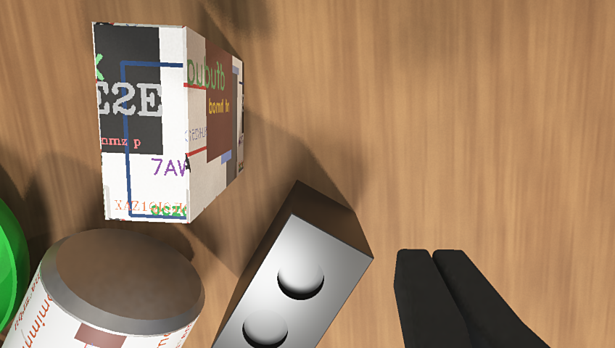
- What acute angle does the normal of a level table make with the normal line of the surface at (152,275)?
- 90 deg
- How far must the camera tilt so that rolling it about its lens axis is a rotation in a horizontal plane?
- 11 deg
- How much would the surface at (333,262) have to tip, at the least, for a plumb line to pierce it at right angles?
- 0 deg
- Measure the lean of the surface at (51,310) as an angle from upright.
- 69 deg
